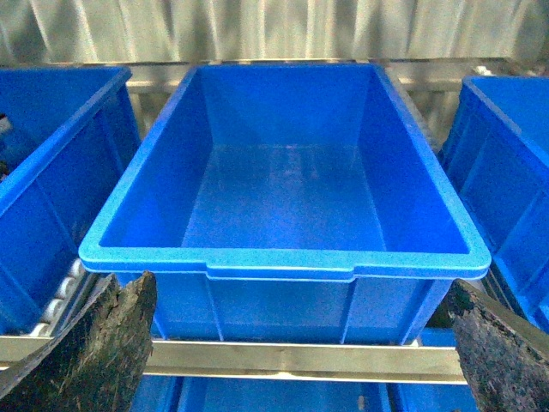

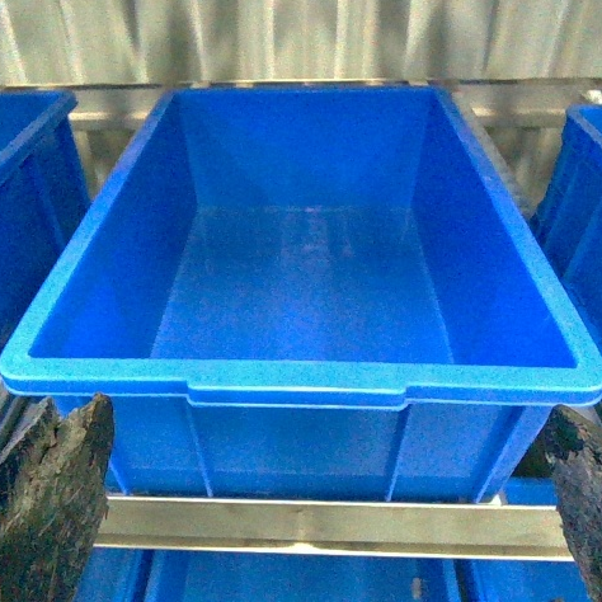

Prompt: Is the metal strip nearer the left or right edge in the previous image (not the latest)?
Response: right

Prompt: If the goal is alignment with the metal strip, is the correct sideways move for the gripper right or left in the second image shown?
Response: right

